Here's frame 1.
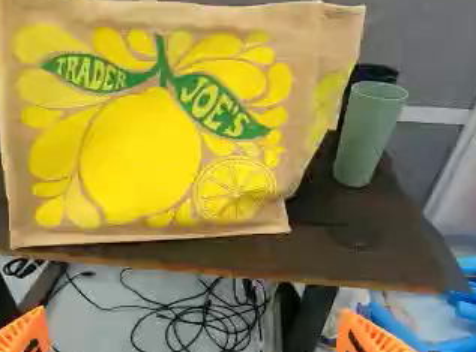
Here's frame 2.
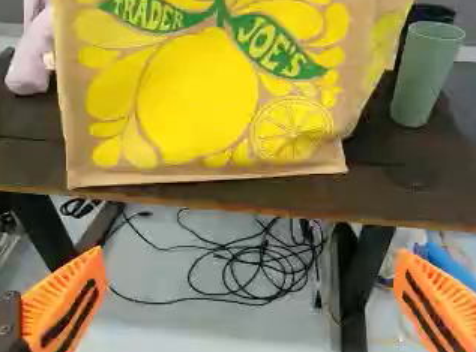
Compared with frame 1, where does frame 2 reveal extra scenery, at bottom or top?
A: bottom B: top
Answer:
A
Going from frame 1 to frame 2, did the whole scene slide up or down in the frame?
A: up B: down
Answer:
A
